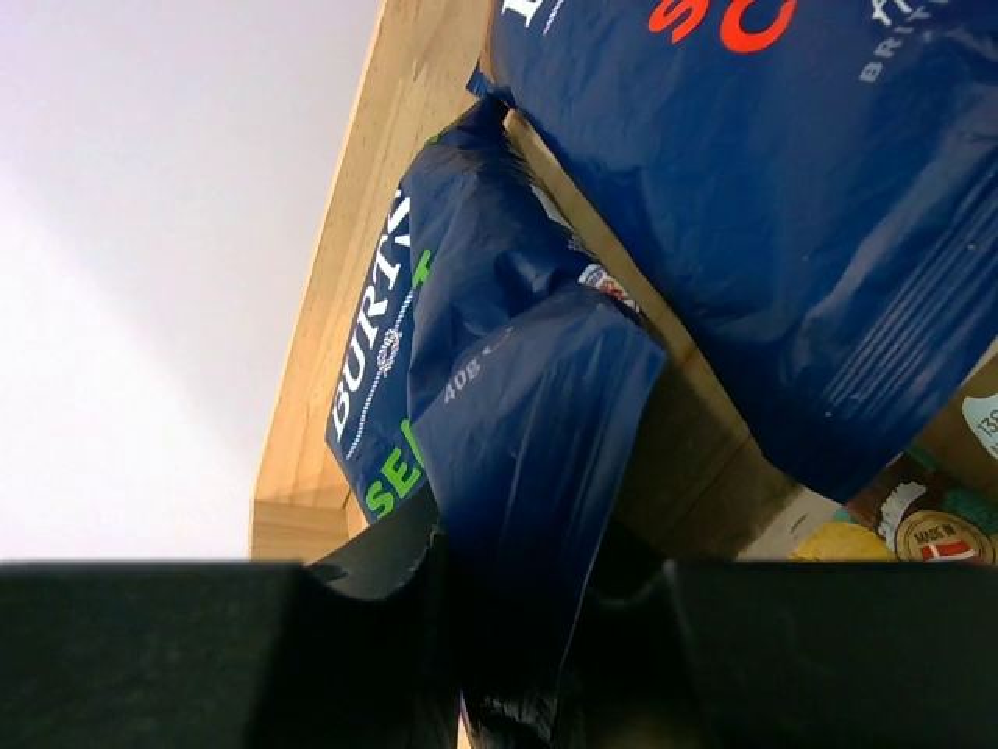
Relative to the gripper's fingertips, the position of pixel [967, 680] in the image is lower.
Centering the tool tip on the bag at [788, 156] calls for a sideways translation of 4 cm right.
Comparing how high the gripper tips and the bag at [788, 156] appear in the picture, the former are lower.
